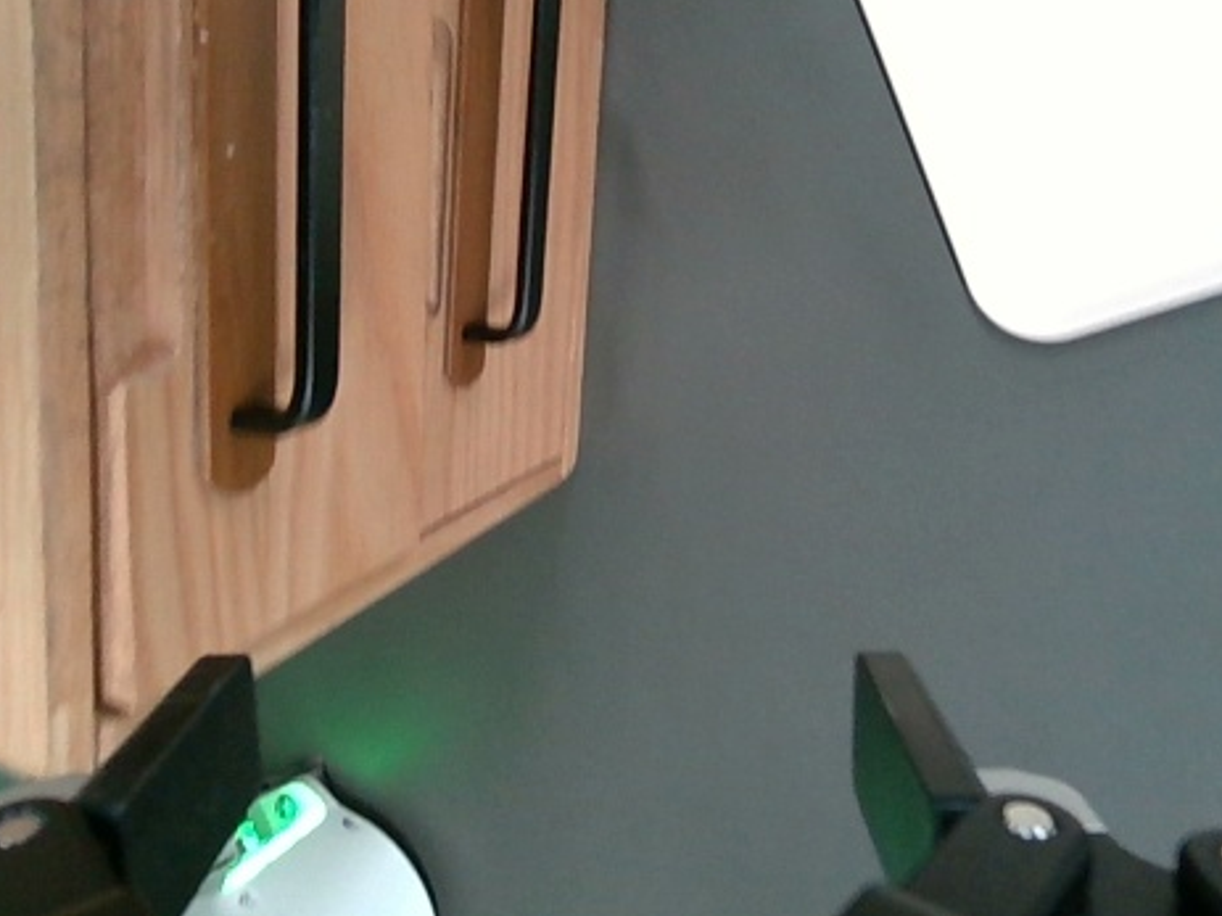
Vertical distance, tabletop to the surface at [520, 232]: 11.3 cm.
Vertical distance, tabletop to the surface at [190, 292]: 28.8 cm.
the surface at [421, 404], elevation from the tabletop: 17.0 cm.
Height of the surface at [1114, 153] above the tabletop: 0.0 cm.
